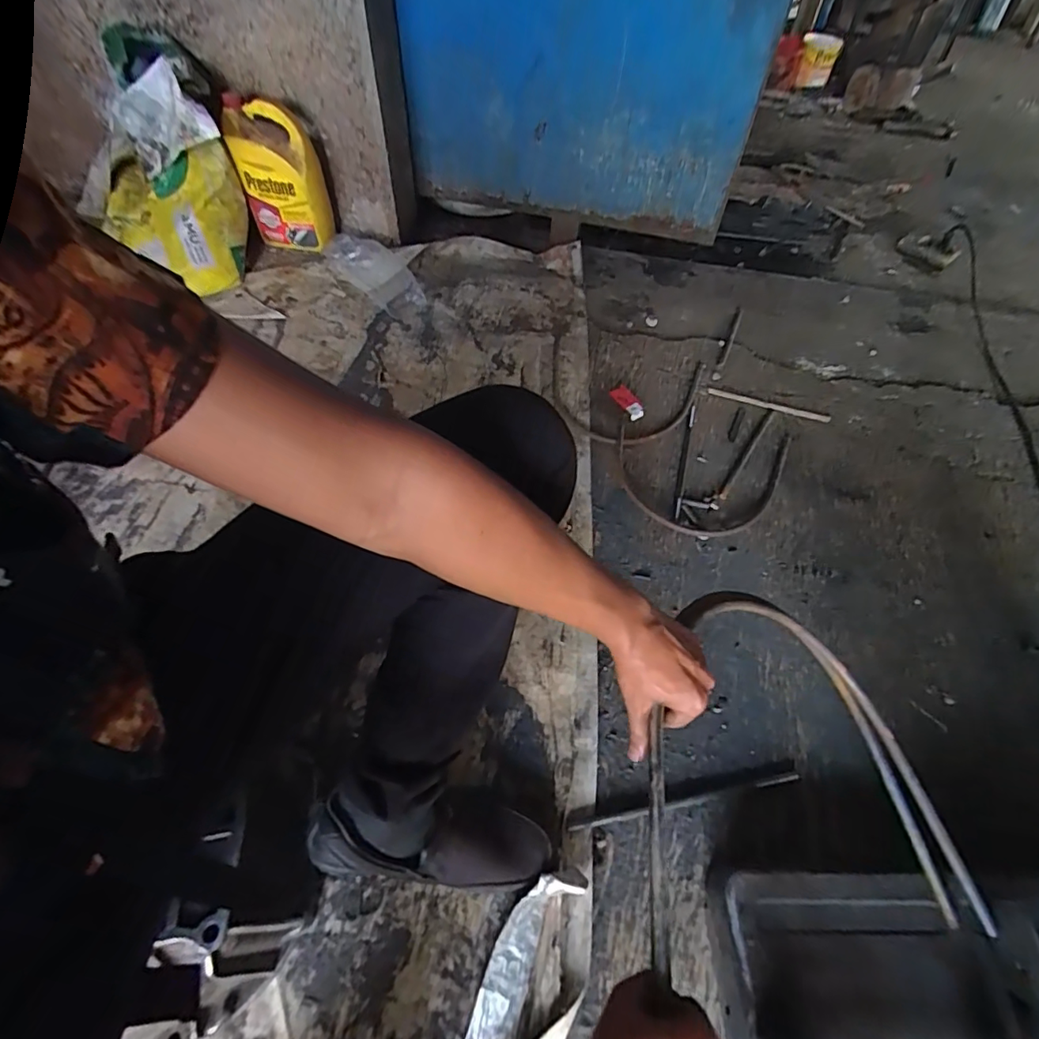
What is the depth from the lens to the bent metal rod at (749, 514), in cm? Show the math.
Edges: (614, 468), (781, 478)
Actual size across the line of sight ~ 28.5 cm
Apparent size = sqrt((781 - 614)**2 + (478 - 468)**2) = 167 px
Focal length ~ 520 px
Distance = focal length * actual size / apparent size = 520 * 28.5 / 167 = 88.7 cm
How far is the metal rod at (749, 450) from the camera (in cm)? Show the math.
Edges: (773, 411), (719, 499)
Actual size across the line of sight ~ 18.8 cm
Apparent size = sqrt((773 - 719)**2 + (499 - 411)**2) = 103 px
Distance = focal length * actual size / apparent size = 520 * 18.8 / 103 = 94.9 cm
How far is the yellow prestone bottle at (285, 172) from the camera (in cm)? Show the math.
Edges: (252, 96), (310, 252)
Actual size across the line of sight ~ 37.8 cm
Apparent size = sqrt((310 - 252)**2 + (252 - 96)**2) = 166 px
Distance = focal length * actual size / apparent size = 520 * 37.8 / 166 = 118.4 cm
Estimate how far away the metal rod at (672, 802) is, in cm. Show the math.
Edges: (566, 825), (800, 777)
Actual size across the line of sight ~ 29.0 cm
Apparent size = sqrt((800 - 566)**2 + (825 - 777)**2) = 239 px
Distance = focal length * actual size / apparent size = 520 * 29.0 / 239 = 63.1 cm
